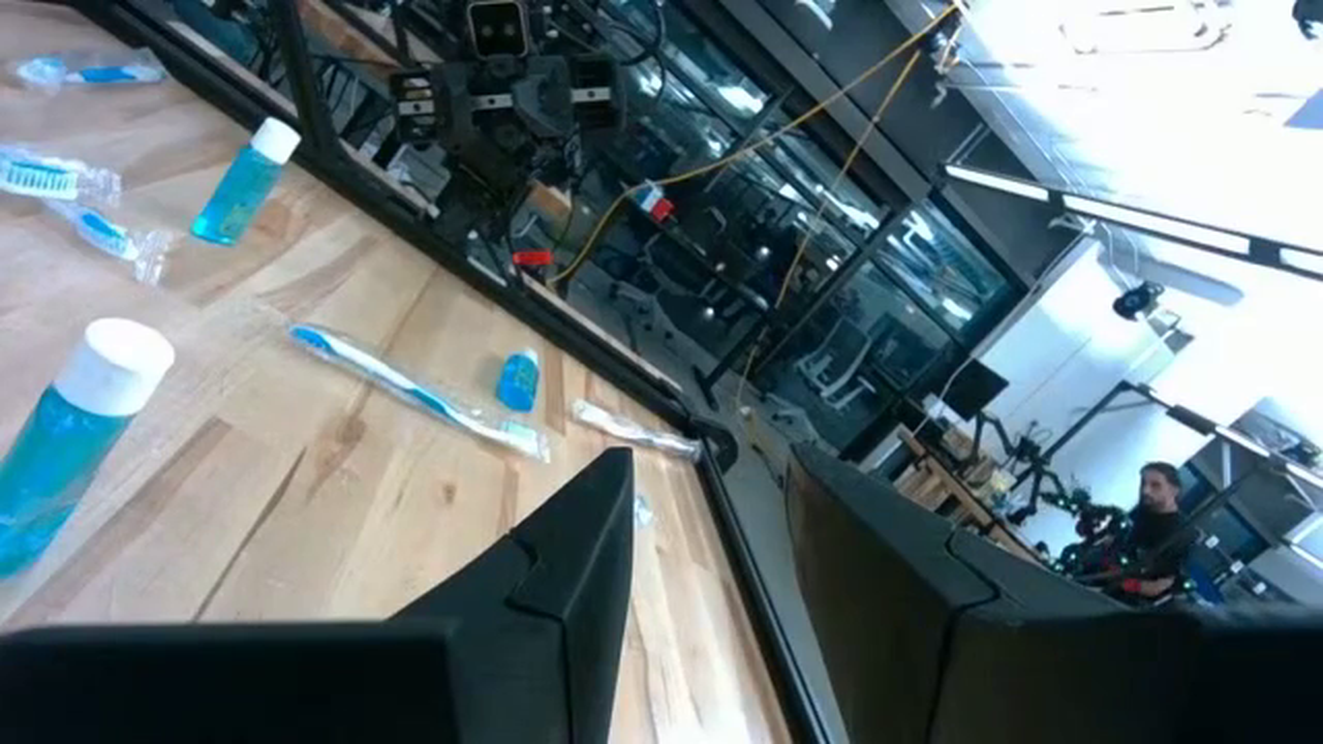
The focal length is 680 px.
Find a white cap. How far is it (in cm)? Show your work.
Position in the image: (120, 358)
Edge pixels: (89, 411), (141, 325)
Span in pixels = sqrt((141 - 89)^2 + (411 - 325)^2) = 100 px
Actual span: about 2.9 cm
Depth = focal length * actual span / span in pixels = 680 * 2.9 / 100 = 19.7 cm
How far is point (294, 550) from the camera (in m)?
0.297
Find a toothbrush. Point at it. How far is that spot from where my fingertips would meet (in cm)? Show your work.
Where the fingertips would meet: at (723, 481), depth: about 10.9 cm
Toothbrush: at (517, 435), depth: about 50.3 cm
Ahead = object depth - fingertip depth = 50.3 - 10.9 = 39.4 cm
Right of the fingertips: about -11.5 cm
Down from the fingertips: about 3.3 cm
Straight-line distance = sqrt(ahead^2 + right^2 + down^2) = sqrt(39.4^2 + (-11.5)^2 + 3.3^2) = 41.2 cm
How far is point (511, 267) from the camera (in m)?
0.766
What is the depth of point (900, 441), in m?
4.147
